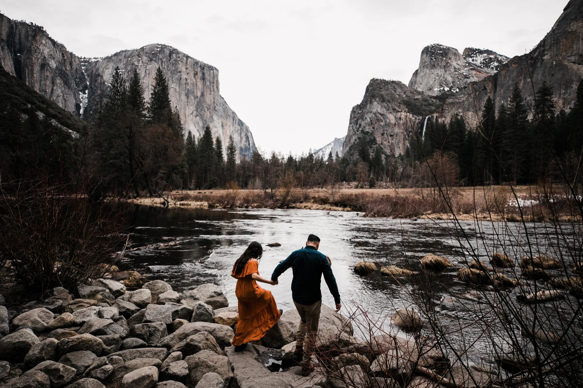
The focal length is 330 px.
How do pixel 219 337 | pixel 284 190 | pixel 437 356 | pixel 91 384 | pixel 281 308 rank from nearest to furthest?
pixel 91 384
pixel 437 356
pixel 219 337
pixel 281 308
pixel 284 190

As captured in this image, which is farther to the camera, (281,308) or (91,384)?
(281,308)

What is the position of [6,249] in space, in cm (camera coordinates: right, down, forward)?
(-508, 99, 589)

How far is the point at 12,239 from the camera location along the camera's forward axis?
601cm

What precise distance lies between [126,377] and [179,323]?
6.98 feet

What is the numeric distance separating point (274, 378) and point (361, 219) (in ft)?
78.4

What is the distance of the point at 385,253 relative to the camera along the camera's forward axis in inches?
534

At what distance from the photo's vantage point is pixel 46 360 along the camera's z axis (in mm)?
4180

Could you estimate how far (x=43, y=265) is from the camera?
6.34m

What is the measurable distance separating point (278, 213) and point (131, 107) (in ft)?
102

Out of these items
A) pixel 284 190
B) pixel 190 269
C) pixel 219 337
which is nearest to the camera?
pixel 219 337

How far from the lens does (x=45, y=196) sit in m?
6.27

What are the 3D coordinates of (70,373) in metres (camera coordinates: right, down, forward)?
(-2.66, 2.16, 3.96)

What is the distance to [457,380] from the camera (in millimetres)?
4449

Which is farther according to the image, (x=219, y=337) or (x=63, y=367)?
(x=219, y=337)

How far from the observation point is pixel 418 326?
3.74 m

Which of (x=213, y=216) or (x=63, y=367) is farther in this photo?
(x=213, y=216)

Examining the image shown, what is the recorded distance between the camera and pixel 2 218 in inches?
244

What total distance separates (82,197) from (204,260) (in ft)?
18.7

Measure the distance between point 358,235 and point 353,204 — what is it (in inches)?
770

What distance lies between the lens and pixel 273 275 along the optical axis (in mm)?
5219

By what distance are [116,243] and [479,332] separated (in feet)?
28.9

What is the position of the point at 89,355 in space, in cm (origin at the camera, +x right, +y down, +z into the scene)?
(-267, 214, 438)
